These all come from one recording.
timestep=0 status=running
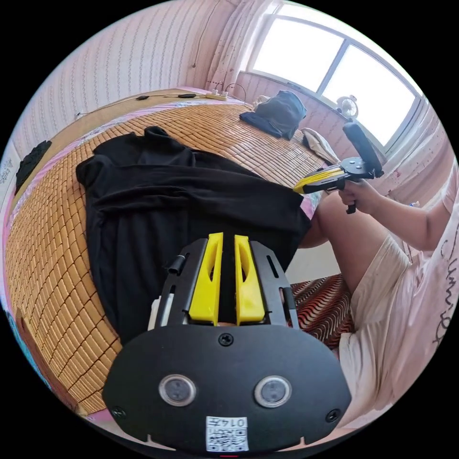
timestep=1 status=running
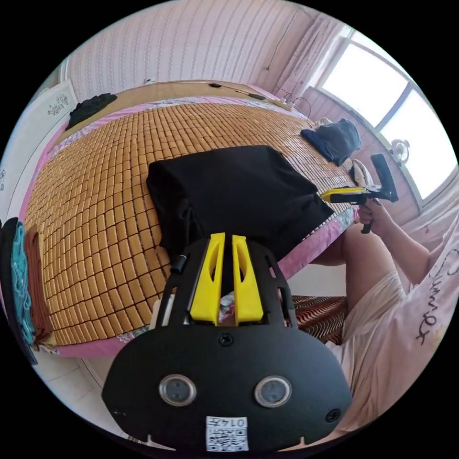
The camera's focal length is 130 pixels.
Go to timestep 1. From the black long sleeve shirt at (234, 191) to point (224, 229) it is 4.3 in.
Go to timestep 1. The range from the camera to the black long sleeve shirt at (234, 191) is 12.8 in.
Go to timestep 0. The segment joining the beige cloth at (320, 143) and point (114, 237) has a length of 41.6 in.
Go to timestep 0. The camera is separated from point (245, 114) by 22.9 in.
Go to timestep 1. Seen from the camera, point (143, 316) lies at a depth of 7.2 in.
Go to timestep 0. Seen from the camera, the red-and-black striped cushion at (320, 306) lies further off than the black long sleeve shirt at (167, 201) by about 1.7 in.
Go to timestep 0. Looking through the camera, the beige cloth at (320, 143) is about 24.4 in away.
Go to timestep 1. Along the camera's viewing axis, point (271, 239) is 11.9 in out.
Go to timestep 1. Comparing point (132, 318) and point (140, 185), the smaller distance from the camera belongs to point (132, 318).
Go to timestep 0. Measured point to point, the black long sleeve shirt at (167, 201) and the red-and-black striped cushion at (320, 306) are 18.6 in apart.
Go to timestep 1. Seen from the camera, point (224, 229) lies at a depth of 11.1 in.
